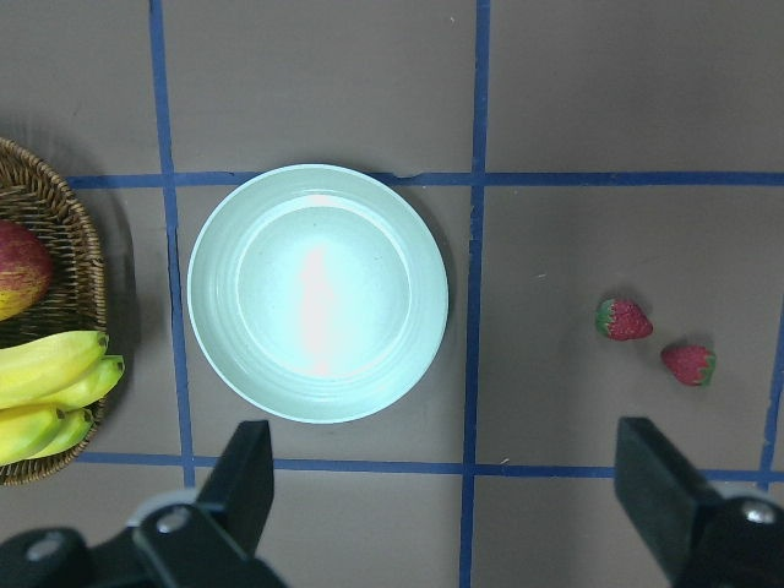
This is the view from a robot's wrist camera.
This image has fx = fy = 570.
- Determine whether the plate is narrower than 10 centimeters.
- No
